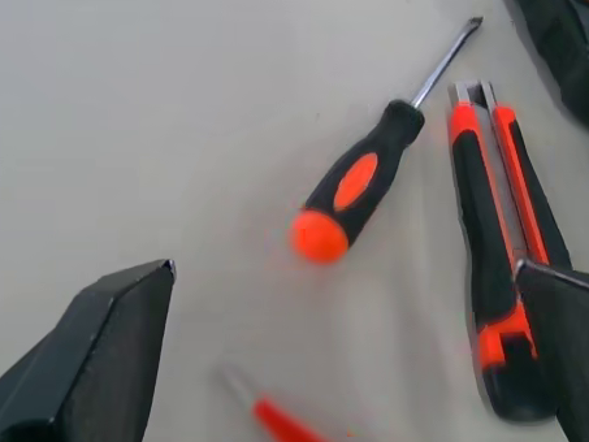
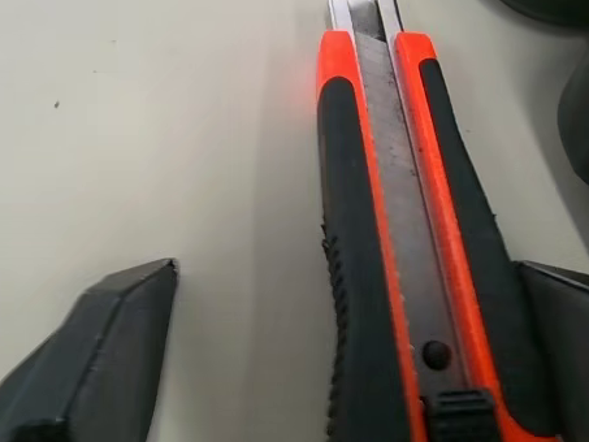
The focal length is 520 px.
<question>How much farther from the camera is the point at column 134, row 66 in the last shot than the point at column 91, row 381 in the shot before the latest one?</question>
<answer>2.5 inches.</answer>
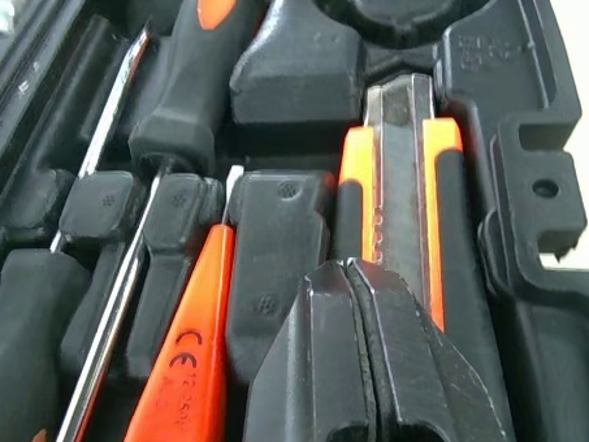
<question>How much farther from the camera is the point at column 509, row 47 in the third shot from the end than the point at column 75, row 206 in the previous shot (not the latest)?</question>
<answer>6.0 inches.</answer>
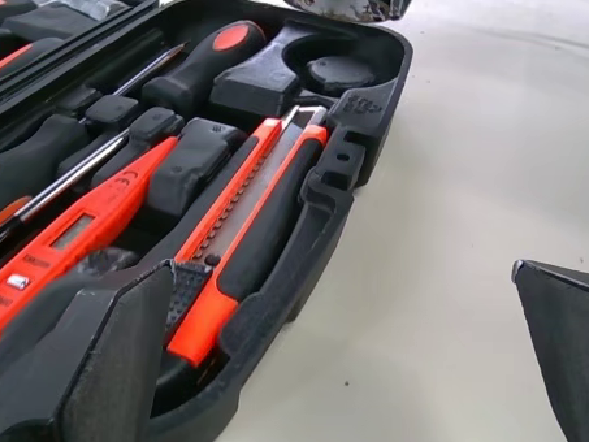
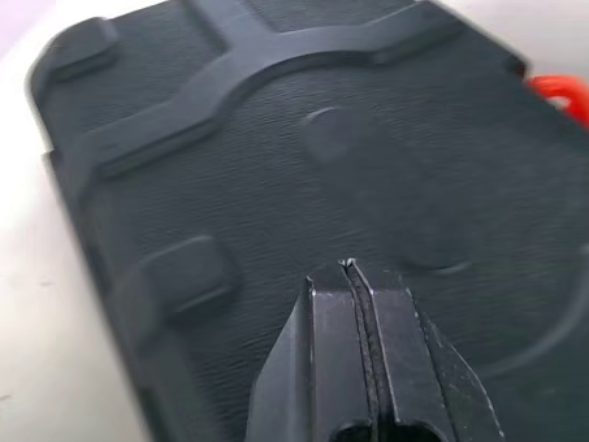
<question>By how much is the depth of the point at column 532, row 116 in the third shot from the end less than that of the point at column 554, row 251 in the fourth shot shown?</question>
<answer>3.2 inches.</answer>
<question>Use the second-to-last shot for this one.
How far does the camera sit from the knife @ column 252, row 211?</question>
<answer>Approx. 7.0 inches.</answer>
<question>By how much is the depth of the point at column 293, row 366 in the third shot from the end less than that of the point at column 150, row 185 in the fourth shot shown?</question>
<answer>4.8 inches.</answer>
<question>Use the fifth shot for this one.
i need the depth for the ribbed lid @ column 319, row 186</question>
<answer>Approx. 4.8 inches.</answer>
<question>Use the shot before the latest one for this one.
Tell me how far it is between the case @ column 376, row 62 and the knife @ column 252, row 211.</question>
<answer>Approx. 5.5 inches.</answer>
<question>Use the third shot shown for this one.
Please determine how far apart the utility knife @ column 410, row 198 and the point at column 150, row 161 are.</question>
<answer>Approx. 2.7 inches.</answer>
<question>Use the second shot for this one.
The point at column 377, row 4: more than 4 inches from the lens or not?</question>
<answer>Yes.</answer>
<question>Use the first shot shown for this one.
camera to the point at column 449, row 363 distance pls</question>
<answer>Approx. 7.0 inches.</answer>
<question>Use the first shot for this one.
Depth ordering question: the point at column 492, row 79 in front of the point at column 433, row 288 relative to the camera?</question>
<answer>No.</answer>
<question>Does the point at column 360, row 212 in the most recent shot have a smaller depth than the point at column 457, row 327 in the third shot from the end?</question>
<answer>No.</answer>
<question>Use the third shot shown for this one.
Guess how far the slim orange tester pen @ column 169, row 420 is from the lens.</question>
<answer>Approx. 3.7 inches.</answer>
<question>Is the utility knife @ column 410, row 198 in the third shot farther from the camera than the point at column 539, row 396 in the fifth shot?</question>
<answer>Yes.</answer>
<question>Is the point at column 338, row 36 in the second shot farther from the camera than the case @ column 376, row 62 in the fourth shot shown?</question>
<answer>No.</answer>
